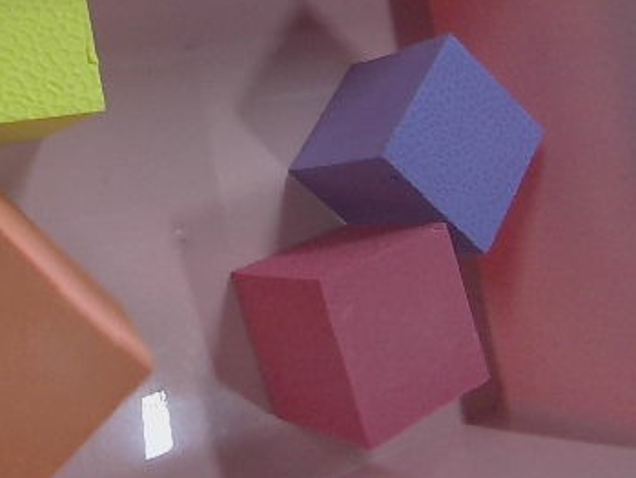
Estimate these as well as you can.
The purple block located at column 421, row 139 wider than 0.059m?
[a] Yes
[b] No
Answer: a
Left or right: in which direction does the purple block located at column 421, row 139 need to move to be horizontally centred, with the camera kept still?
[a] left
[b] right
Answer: a
